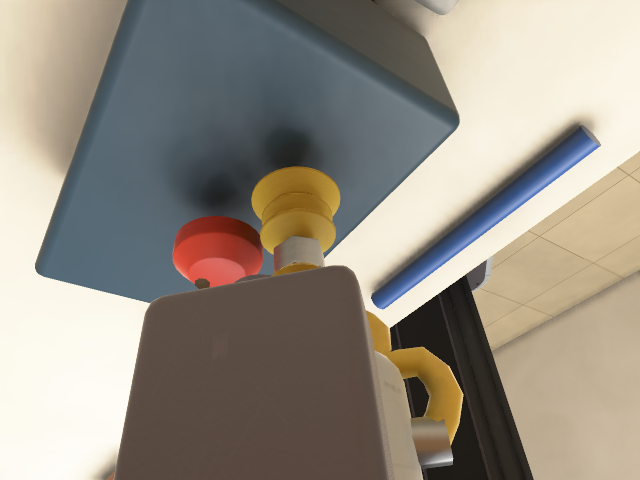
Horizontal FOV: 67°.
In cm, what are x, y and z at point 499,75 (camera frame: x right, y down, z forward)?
(6.7, -6.2, 18.0)

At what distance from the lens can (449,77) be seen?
17.9 cm

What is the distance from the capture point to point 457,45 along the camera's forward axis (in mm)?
170

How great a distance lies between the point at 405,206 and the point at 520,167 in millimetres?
54

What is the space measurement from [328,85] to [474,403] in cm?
116.2

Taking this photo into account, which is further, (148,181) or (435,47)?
(435,47)

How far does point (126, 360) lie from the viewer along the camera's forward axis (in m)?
0.330

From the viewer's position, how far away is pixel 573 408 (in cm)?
199.1

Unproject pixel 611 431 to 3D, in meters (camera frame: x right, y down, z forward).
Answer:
(1.121, 0.736, 1.844)

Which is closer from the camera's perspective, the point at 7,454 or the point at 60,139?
the point at 60,139

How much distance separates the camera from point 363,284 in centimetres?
28.0

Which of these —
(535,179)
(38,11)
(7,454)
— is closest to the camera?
(38,11)

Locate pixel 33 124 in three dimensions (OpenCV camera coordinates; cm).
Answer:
(-10.9, -4.4, 18.2)

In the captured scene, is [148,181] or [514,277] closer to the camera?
[148,181]

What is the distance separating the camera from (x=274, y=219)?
120 millimetres

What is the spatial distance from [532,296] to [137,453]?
2.201 metres

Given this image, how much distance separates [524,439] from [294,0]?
2404 mm

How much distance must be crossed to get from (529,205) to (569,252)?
178.8cm

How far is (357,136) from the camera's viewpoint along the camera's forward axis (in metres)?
0.135

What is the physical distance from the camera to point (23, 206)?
21.3 centimetres

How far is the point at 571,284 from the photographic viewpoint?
199.0cm

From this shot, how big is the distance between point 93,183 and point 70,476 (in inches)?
20.23

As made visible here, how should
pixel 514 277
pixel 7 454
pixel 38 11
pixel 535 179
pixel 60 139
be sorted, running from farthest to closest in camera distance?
pixel 514 277
pixel 7 454
pixel 535 179
pixel 60 139
pixel 38 11
